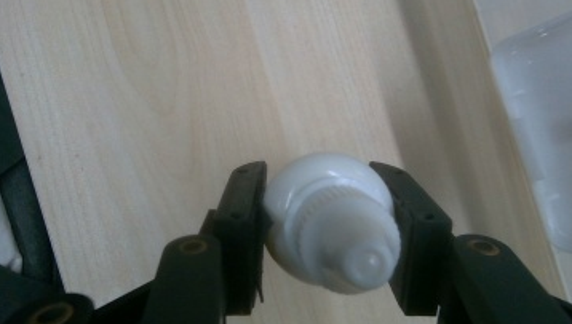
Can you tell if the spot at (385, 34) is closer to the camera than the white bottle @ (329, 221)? nope
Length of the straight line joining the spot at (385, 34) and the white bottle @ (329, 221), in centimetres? They're about 12.2 centimetres apart.
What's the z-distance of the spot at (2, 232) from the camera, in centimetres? Close to 22.0 centimetres.
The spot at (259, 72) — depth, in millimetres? Maybe 156 millimetres.
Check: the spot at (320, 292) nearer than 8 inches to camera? yep
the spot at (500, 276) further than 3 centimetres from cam yep
